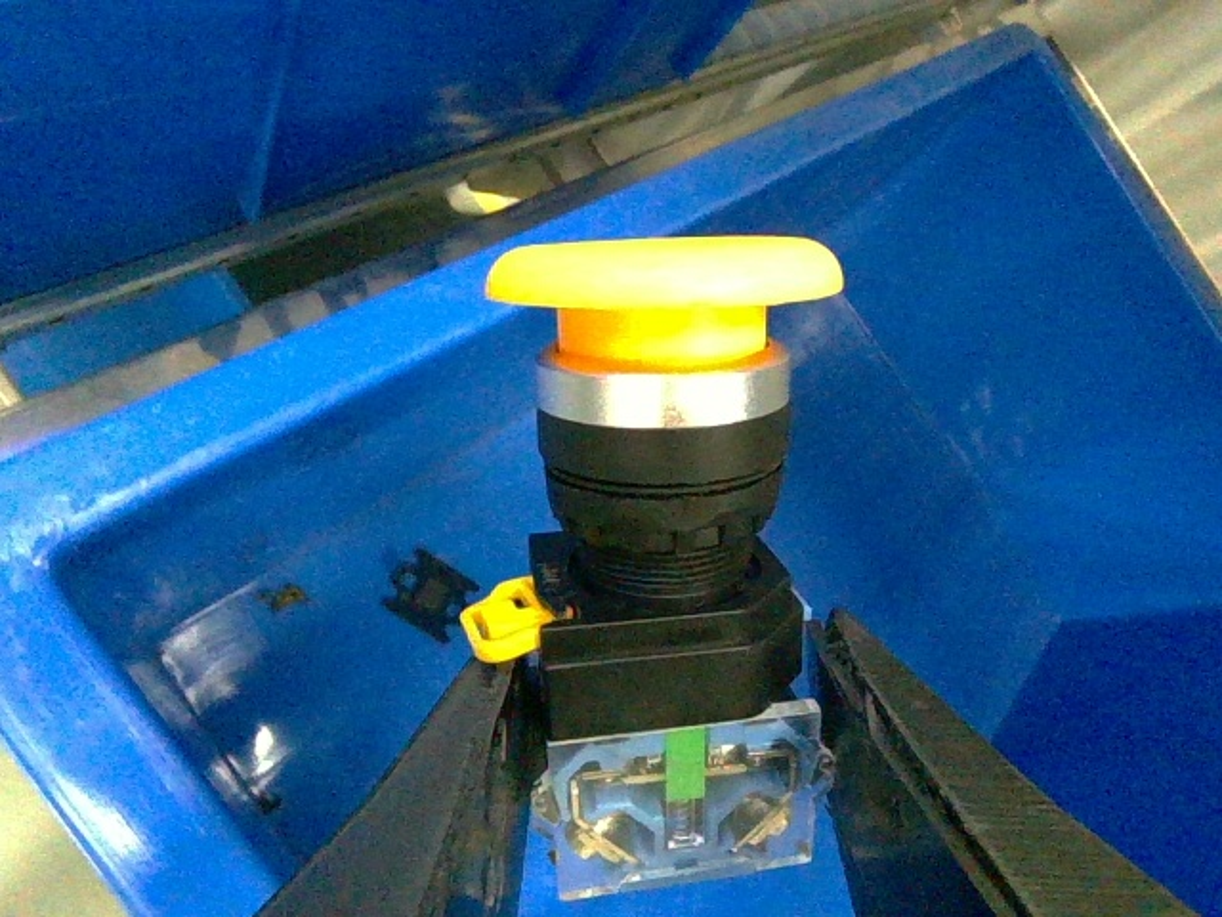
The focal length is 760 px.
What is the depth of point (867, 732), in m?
0.079
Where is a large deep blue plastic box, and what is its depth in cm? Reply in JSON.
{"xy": [1003, 488], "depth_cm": 48.7}
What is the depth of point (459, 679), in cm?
8.1
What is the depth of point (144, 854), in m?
0.115
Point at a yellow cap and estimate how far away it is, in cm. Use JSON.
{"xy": [646, 304], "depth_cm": 7.2}
